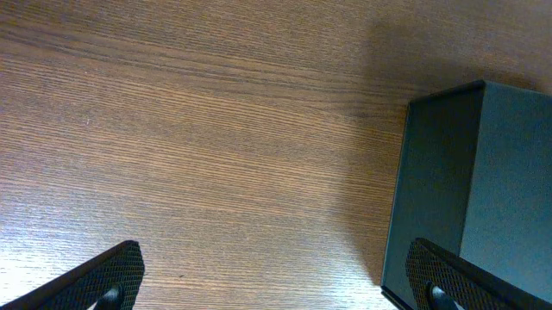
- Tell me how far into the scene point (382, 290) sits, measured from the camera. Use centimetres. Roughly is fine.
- Roughly 26 cm from the viewpoint.
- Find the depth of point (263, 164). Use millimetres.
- The camera is 247 mm from point (263, 164).
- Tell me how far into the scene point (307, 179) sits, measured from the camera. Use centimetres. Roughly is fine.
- Estimated at 25 cm.
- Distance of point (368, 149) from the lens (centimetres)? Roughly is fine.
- Somewhere near 26 cm.
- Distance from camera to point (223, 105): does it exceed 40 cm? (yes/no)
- No.
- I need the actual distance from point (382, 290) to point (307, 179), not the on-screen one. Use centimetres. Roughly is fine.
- 13 cm or so.
